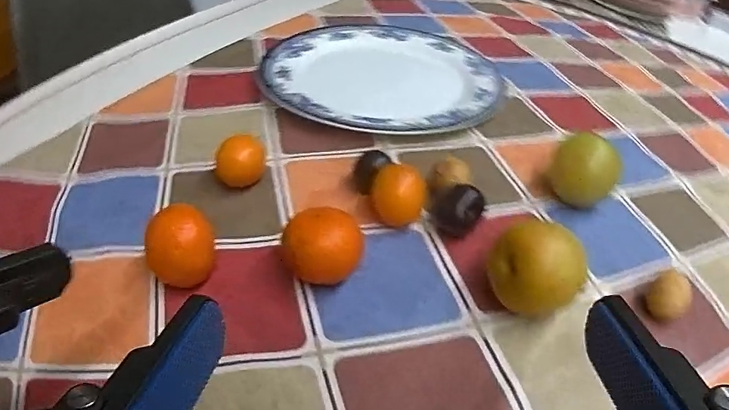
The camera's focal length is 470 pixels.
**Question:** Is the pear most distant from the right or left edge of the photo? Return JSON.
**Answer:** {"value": "left"}

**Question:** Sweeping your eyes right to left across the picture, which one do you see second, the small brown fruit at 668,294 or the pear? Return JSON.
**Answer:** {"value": "the pear"}

